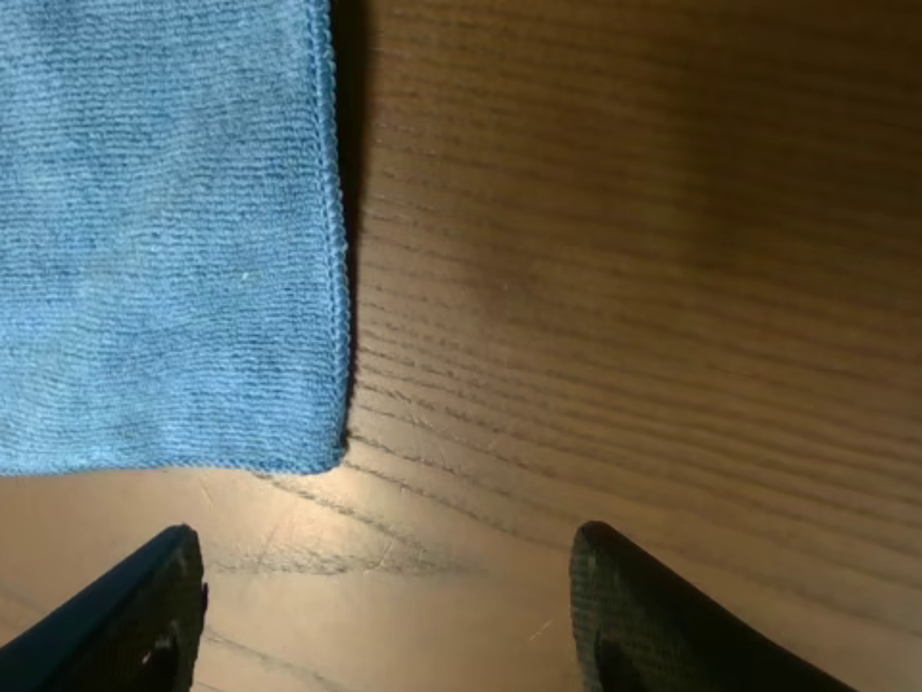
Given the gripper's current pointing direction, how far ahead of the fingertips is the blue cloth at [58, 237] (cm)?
8.7 cm
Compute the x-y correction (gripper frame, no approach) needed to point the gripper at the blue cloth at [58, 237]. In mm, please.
left by 85 mm / up by 29 mm
